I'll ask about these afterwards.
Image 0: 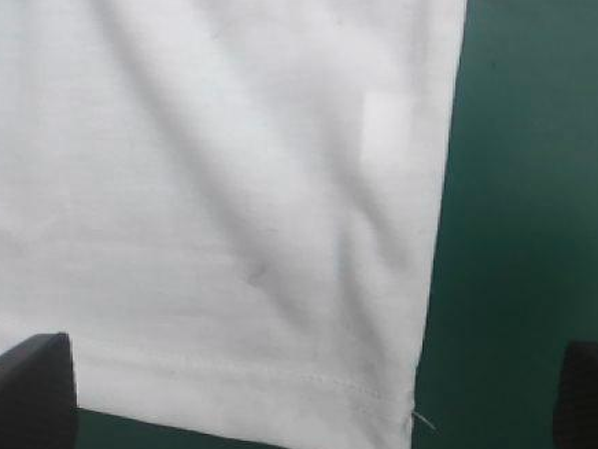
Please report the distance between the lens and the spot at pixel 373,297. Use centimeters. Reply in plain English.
Somewhere near 19.4 cm.
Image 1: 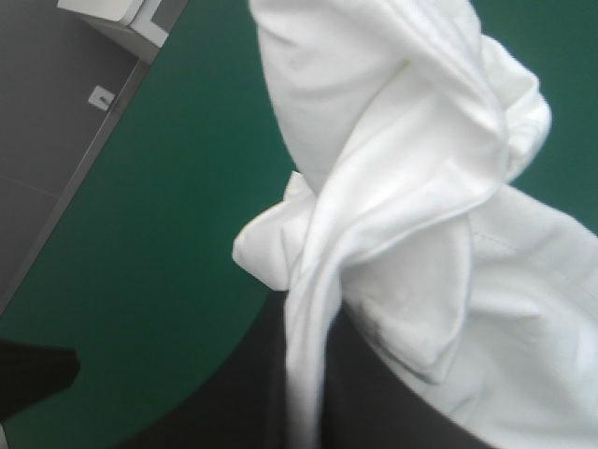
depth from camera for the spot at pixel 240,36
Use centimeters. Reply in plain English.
Looks like 52.4 cm.
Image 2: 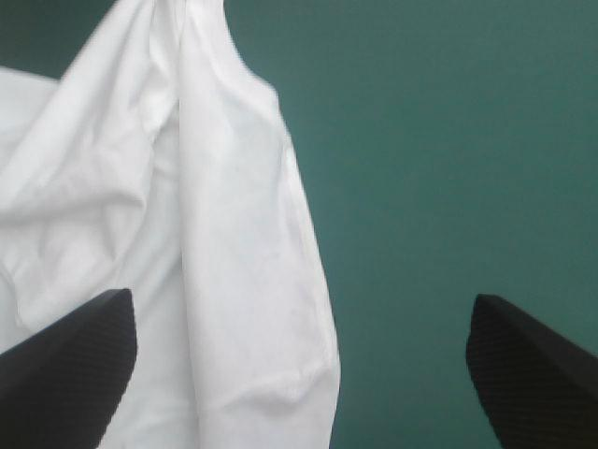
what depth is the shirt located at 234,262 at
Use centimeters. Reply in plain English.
It's 33.1 cm away.
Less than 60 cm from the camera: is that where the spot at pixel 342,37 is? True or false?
true
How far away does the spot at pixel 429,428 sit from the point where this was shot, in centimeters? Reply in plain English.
33.0 cm.
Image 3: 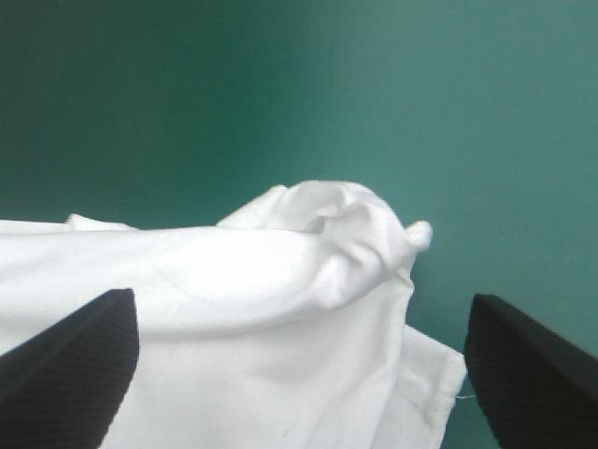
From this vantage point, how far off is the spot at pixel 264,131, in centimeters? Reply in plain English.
Looks like 24.9 cm.
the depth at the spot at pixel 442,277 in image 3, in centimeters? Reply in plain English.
It's about 21.1 cm away.
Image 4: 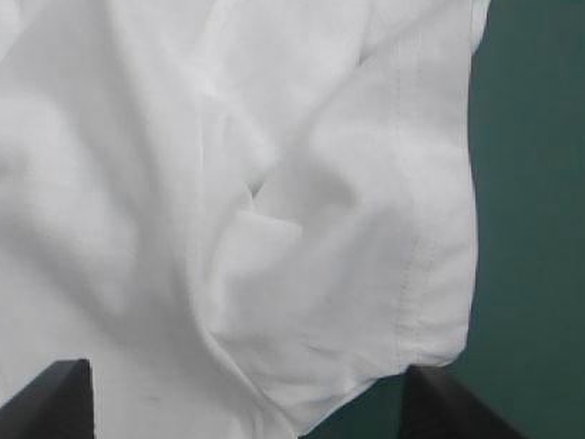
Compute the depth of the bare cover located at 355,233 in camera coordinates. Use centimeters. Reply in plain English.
Roughly 22.9 cm from the viewpoint.
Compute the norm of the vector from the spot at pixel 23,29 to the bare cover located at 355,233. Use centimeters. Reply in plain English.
It comes to 14.0 cm.
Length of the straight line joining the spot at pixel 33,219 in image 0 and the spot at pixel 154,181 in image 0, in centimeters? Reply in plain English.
Looks like 4.2 cm.
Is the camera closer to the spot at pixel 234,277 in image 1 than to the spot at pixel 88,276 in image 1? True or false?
true
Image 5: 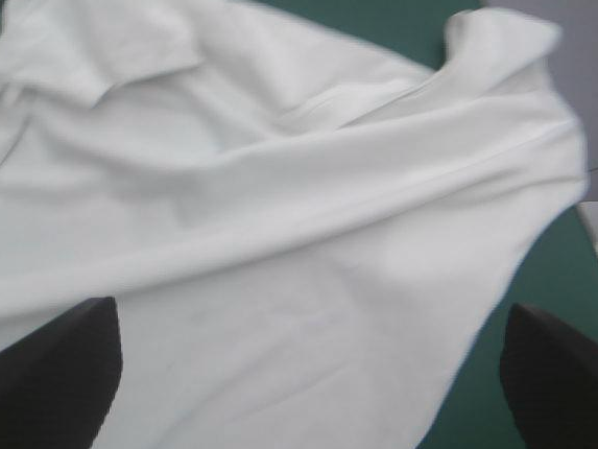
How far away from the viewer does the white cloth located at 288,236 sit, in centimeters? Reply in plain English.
It's roughly 35.1 cm from the lens.
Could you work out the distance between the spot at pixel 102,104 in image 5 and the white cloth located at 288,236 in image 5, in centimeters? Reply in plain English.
16.1 cm or so.
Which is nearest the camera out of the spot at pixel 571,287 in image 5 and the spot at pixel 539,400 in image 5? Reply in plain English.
The spot at pixel 539,400 in image 5.
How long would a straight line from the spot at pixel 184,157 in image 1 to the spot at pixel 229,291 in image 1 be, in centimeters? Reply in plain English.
Close to 17.6 cm.
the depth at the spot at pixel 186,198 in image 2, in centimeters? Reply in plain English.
33.6 cm from the camera.
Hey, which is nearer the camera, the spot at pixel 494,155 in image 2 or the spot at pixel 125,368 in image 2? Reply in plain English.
The spot at pixel 125,368 in image 2 is closest.
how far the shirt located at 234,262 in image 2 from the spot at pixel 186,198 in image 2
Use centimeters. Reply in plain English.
I get 5.8 cm.
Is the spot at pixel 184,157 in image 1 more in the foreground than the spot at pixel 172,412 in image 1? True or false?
false
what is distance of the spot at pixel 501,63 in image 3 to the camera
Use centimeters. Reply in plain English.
Looks like 22.6 cm.
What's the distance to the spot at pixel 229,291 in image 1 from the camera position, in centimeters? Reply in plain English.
40.2 cm from the camera.
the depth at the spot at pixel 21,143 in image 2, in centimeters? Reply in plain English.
I'd estimate 33.1 cm.
